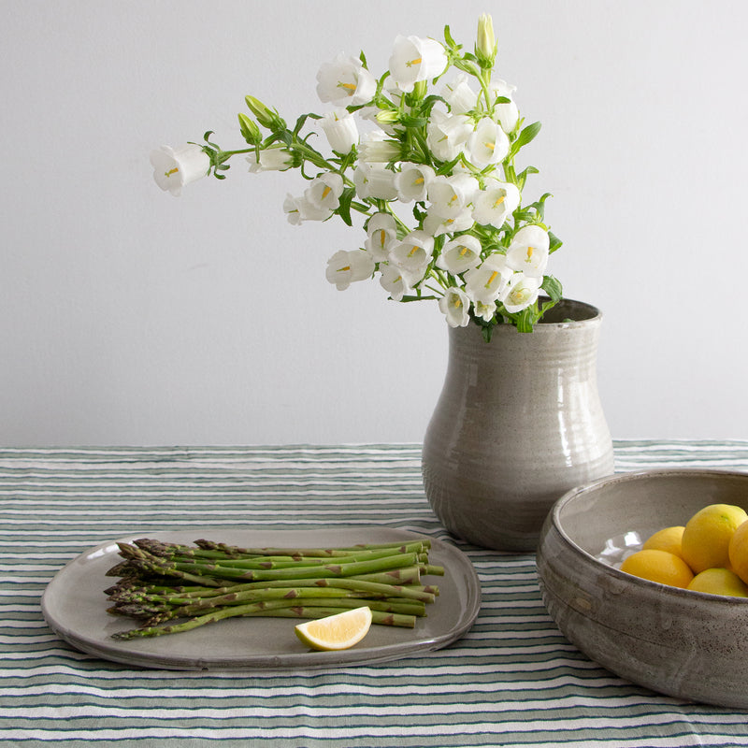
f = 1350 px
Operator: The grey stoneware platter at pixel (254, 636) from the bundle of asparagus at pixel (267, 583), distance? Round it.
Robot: Approximately 0.05 metres
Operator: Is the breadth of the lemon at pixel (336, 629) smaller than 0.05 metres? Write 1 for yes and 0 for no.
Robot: 1
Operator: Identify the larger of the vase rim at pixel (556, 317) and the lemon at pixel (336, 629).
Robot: The vase rim
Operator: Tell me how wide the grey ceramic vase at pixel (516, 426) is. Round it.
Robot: Approximately 0.15 metres
